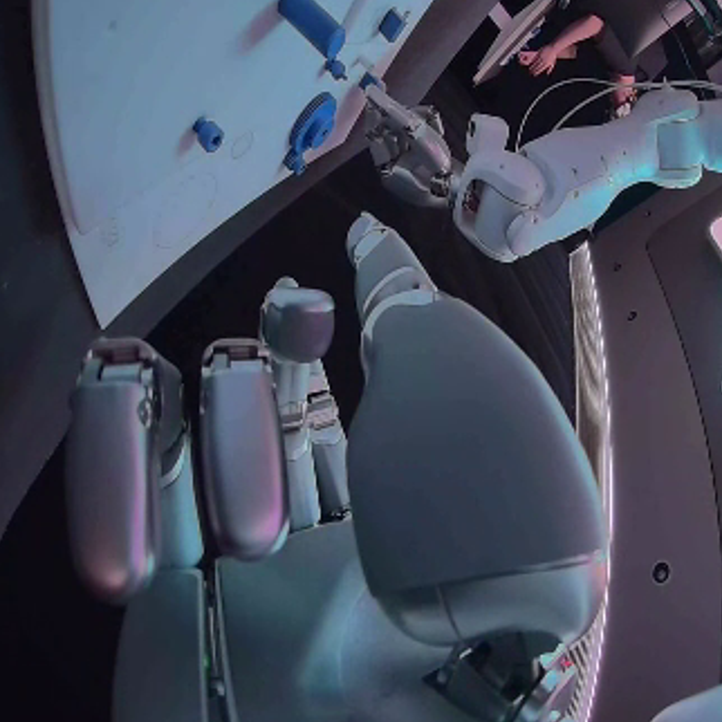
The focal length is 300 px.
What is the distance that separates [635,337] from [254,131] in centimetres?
212.1

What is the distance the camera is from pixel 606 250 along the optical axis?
6.503 feet

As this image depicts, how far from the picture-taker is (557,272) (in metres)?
1.98

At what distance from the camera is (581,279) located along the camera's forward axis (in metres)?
2.08

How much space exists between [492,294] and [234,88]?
1.29 m

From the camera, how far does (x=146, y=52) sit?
7.2cm

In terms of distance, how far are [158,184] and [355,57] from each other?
210 mm

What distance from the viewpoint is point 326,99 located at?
0.811ft

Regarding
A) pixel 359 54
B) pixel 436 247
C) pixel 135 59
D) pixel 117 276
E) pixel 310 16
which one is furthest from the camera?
pixel 436 247

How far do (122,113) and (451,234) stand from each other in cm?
121.6

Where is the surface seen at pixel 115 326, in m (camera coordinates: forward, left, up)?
(0.210, 0.212, 0.021)

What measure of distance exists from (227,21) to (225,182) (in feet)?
0.46

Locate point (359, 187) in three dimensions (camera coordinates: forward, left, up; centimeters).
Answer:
(90.0, 0.5, 44.4)

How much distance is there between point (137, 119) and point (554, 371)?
1812mm

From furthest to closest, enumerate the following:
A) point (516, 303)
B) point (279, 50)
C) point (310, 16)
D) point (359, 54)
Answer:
point (516, 303) → point (359, 54) → point (279, 50) → point (310, 16)

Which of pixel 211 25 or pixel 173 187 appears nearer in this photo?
pixel 211 25

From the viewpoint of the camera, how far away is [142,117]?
0.09 meters

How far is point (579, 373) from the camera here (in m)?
1.63

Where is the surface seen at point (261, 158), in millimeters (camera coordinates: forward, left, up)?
(246, 93, 149)

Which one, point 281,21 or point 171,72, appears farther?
point 281,21

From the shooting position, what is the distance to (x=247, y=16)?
99 millimetres

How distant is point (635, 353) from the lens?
1338mm

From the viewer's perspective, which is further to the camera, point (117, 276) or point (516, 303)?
point (516, 303)
